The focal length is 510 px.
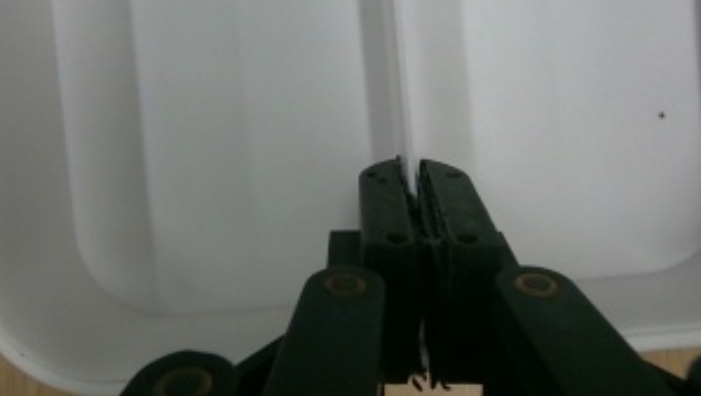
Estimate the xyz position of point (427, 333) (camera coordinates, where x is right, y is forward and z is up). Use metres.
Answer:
(0.012, 0.082, -0.022)

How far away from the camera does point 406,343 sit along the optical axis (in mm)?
82

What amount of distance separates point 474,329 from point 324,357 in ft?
0.098

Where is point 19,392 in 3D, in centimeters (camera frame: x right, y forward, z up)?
(-14.1, 22.5, -8.3)

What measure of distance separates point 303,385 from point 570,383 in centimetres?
2.8

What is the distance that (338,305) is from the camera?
6.8 cm

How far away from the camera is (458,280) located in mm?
77

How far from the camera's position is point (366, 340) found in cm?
6.1

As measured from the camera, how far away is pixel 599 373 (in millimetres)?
55

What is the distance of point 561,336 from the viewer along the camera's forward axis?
6.1 cm

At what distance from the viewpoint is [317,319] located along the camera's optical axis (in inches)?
2.56

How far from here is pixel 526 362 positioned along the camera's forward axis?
6.2 centimetres

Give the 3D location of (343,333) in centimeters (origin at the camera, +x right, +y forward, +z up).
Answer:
(-0.1, 6.3, -1.6)

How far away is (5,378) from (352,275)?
0.724 ft

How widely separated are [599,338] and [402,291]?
0.096 feet

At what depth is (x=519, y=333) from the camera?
0.209 ft
